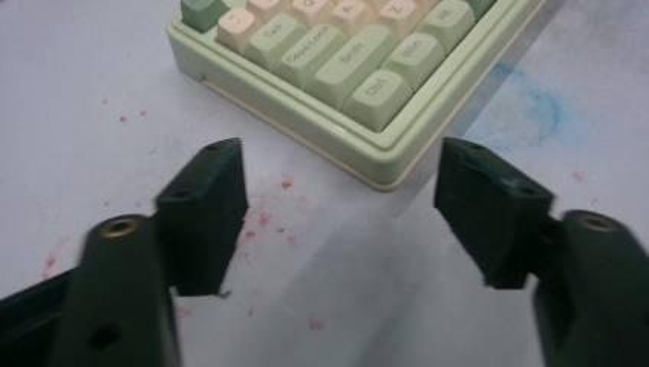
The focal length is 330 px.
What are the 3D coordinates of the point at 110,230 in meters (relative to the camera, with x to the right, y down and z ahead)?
(-0.046, 0.010, 0.072)

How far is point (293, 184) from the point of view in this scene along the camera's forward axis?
14.3 cm

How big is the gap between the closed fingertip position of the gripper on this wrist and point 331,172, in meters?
0.035

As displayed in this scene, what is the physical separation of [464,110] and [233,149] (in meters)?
0.101

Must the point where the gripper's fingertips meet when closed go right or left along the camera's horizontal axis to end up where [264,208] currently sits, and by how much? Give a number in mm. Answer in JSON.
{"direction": "left", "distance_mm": 30}

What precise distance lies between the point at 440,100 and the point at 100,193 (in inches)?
6.31

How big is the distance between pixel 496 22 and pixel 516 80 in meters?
0.027

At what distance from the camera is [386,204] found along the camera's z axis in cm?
13.0

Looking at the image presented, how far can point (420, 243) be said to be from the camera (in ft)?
0.395

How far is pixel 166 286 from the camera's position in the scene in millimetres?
60

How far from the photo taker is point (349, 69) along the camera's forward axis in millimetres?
127

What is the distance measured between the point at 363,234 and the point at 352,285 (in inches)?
0.76

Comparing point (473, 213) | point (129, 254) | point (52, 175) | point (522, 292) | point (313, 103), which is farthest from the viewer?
point (52, 175)

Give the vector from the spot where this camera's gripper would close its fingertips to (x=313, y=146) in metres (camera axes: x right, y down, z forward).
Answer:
(-0.010, -0.012, 0.038)

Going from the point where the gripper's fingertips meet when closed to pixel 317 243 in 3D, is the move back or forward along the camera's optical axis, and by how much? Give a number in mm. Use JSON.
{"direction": "forward", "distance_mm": 20}

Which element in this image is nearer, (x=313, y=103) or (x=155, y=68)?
(x=313, y=103)

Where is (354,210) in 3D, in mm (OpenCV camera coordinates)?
(12, 10, 132)

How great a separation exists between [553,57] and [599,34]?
0.080 ft

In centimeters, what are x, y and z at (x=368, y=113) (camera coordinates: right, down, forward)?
(1.6, -2.5, 12.0)

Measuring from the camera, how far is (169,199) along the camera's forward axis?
0.235 feet

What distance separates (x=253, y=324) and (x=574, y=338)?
0.095 metres

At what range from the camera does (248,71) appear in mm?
145

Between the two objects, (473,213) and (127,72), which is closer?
(473,213)

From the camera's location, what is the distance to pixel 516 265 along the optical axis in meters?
0.076

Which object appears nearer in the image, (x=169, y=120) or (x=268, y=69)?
(x=268, y=69)

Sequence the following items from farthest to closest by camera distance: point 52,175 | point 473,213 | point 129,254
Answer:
point 52,175, point 473,213, point 129,254

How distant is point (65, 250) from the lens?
14.7cm
